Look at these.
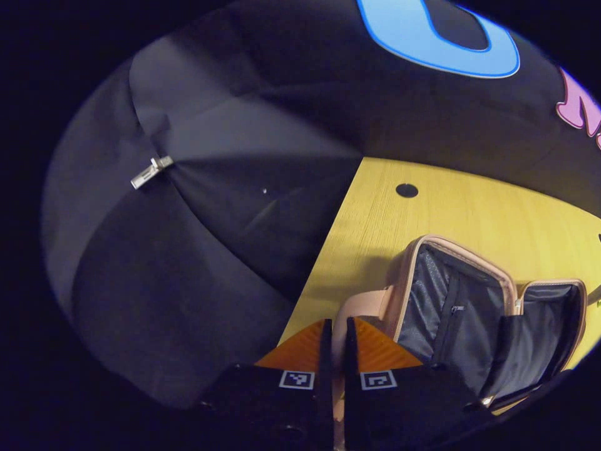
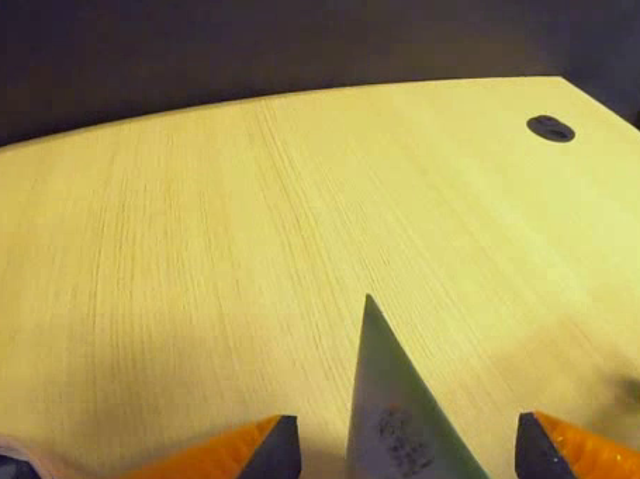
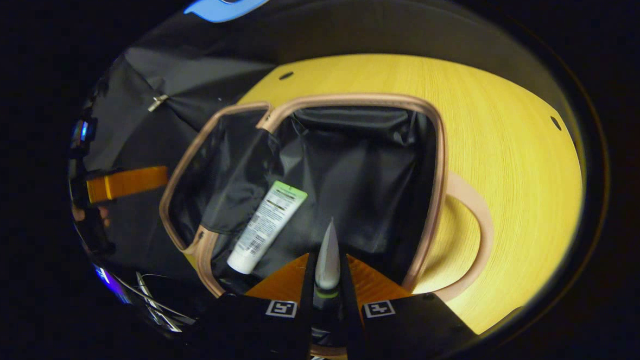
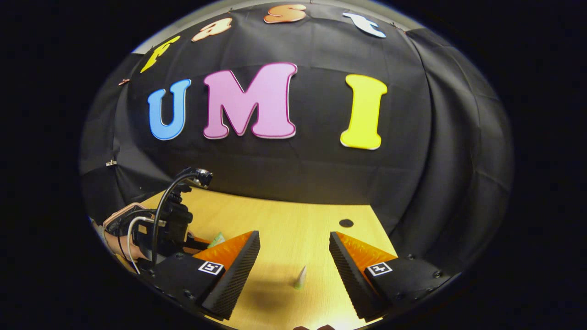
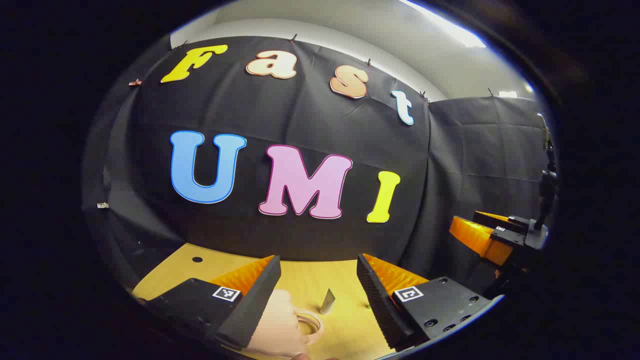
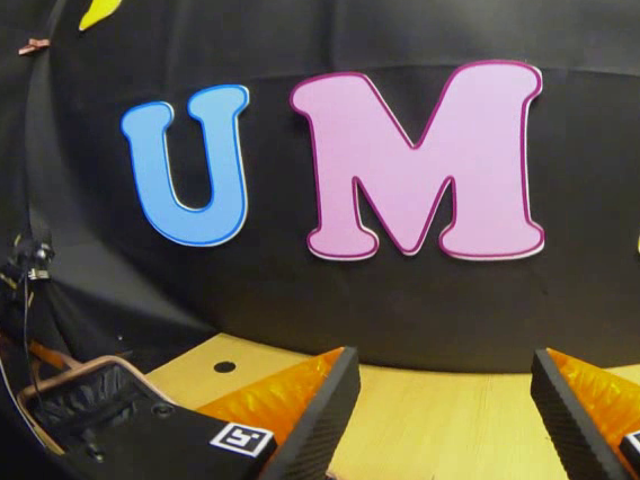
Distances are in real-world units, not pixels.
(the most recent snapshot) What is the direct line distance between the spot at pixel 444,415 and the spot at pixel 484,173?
~18 inches
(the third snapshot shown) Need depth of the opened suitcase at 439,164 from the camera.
Around 5 inches.
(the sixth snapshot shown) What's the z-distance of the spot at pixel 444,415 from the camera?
It's 21 inches away.
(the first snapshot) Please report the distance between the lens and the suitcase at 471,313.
Looks like 6 inches.
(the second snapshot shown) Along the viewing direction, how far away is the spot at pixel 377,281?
11 inches from the camera.
